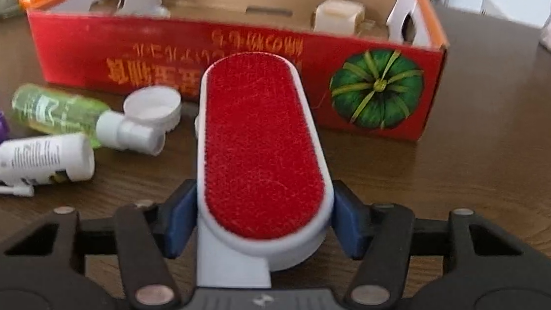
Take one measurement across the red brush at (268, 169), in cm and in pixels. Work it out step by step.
True size ≈ 4.7 cm
Endpoints: (198, 169), (326, 169)
Apparent size = 326 - 198 = 128 px
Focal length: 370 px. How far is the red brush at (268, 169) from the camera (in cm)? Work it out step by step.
Distance from the camera = focal length · true size / apparent size = 370 · 4.7 / 128 = 13.6 cm
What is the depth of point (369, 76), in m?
0.218
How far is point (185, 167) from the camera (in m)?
0.217
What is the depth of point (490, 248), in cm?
7.1
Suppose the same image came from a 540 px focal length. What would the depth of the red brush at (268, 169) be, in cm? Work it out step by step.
Distance from the camera = focal length · true size / apparent size = 540 · 4.7 / 128 = 19.8 cm
